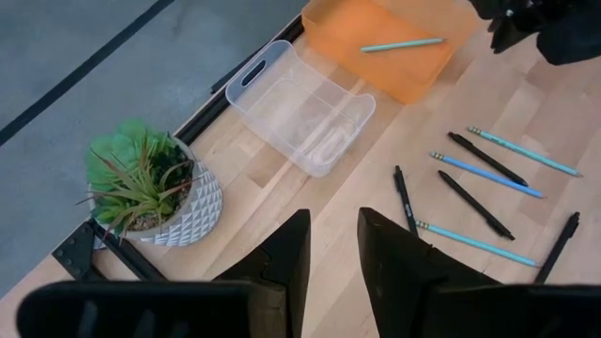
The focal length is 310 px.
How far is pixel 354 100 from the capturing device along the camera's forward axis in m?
0.54

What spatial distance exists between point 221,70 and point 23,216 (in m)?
1.10

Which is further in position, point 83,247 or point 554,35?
point 83,247

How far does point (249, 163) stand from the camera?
1.629 feet

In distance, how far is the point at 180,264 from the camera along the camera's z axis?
44.2 centimetres

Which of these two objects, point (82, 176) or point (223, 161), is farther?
point (82, 176)

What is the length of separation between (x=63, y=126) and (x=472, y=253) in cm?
177.2

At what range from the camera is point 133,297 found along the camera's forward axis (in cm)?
3.4

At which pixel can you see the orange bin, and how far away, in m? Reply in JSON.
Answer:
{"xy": [414, 90], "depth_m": 0.499}

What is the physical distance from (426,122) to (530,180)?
7.33 inches

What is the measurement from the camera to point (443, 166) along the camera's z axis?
0.49m

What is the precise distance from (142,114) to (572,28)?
62.61 inches

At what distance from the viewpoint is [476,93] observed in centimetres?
54.2

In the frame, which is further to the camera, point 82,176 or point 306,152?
point 82,176

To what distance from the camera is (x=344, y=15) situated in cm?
60.2

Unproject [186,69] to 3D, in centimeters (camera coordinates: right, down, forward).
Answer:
(-60.4, -53.2, 156.3)

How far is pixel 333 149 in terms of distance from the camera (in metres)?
0.51

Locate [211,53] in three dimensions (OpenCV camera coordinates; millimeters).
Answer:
(-483, -626, 1595)
